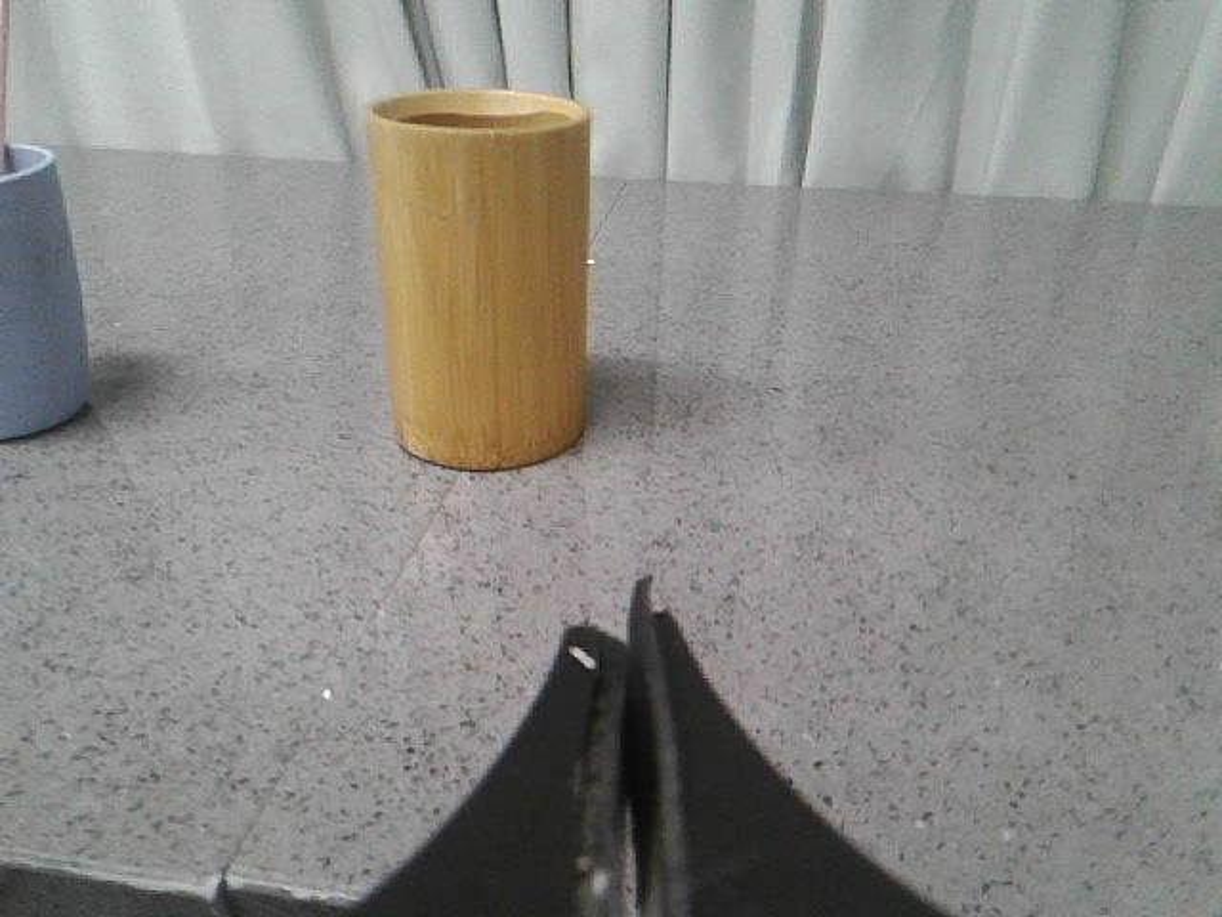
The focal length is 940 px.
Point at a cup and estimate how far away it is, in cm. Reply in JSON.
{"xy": [482, 170], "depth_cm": 31.2}
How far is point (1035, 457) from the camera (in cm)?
38.2
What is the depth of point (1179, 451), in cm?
38.8
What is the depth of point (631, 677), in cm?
9.7
